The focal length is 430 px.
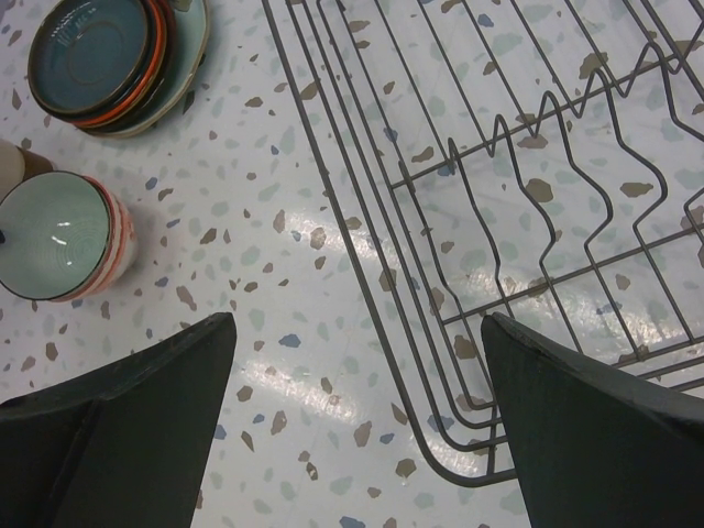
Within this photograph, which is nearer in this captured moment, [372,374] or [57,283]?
[372,374]

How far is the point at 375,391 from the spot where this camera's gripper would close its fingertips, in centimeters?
19.6

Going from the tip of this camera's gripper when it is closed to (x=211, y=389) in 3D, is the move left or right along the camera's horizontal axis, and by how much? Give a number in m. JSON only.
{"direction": "left", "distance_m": 0.042}

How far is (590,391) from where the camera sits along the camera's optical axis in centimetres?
8.0

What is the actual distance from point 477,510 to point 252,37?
0.453 meters

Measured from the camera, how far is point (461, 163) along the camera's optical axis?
0.335 m

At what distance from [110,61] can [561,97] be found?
414 mm

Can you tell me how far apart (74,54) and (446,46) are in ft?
1.215

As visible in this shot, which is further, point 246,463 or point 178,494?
point 246,463

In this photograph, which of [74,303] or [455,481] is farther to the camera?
[74,303]

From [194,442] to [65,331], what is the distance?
41.8 cm

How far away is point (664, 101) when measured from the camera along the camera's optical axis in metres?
0.297

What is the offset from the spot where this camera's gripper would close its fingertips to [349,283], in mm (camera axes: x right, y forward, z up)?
(-8, 201, 8)

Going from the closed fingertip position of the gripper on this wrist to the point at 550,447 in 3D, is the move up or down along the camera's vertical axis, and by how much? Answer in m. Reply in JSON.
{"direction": "down", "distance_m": 0.022}

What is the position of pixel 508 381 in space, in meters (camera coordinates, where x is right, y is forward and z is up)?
(0.042, 0.124, -0.032)

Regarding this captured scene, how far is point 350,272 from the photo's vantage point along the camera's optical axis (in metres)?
0.351

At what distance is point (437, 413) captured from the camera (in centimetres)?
27.6

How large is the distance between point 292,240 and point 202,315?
108mm

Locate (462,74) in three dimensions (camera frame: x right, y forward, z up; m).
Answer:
(0.082, 0.347, 0.158)

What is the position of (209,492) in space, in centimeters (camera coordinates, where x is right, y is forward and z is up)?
(-12.7, 36.1, -18.7)

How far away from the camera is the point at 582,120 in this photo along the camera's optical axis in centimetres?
31.2

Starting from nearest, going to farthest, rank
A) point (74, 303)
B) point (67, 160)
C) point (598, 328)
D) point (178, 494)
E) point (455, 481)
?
1. point (178, 494)
2. point (455, 481)
3. point (598, 328)
4. point (74, 303)
5. point (67, 160)

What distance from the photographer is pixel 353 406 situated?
334mm

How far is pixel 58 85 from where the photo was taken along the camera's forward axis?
427mm

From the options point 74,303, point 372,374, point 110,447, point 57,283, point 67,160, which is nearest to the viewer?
point 110,447

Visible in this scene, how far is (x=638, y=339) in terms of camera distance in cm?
28.1

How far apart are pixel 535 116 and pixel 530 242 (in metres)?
0.097
